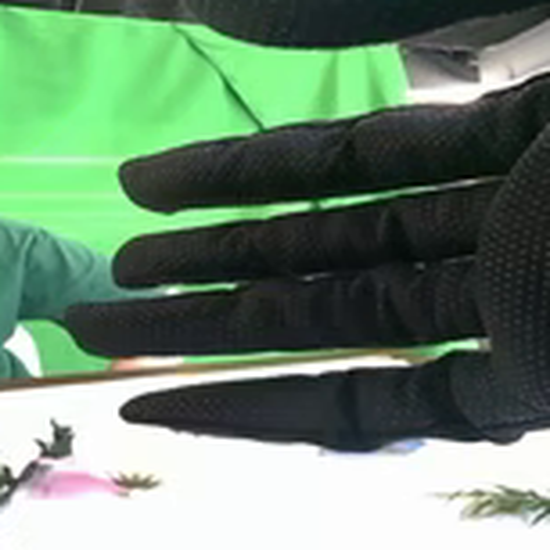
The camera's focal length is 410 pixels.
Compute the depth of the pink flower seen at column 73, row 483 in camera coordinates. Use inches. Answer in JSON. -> {"result_in": 9.4}
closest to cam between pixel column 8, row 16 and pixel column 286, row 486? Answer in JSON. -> {"result": "pixel column 286, row 486"}
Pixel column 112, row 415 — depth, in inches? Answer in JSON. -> {"result_in": 13.4}
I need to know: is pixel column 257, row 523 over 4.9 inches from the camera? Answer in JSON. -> {"result": true}
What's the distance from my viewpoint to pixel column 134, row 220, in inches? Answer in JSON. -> {"result_in": 52.9}
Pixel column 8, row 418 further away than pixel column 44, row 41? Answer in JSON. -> {"result": false}
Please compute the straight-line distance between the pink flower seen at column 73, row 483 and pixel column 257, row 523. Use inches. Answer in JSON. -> {"result_in": 3.0}
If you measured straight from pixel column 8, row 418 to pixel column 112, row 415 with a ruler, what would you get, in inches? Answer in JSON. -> {"result_in": 2.1}
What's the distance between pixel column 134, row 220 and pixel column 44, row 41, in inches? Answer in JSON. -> {"result_in": 23.4}
